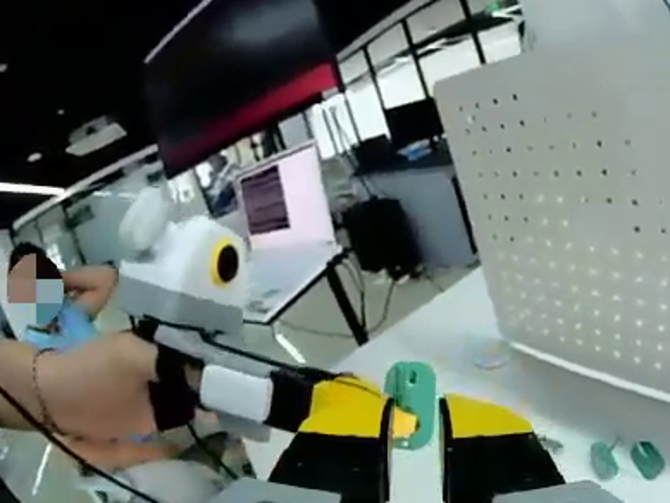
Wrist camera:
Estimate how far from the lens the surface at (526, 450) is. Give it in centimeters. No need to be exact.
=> Roughly 7 cm.
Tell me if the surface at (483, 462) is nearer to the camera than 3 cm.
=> No
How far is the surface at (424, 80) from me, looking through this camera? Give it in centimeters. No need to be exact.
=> It's 430 cm away.
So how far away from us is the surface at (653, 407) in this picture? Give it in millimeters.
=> About 249 mm.
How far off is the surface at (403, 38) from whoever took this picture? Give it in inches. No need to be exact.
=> Its depth is about 165 in.
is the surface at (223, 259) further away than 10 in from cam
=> No
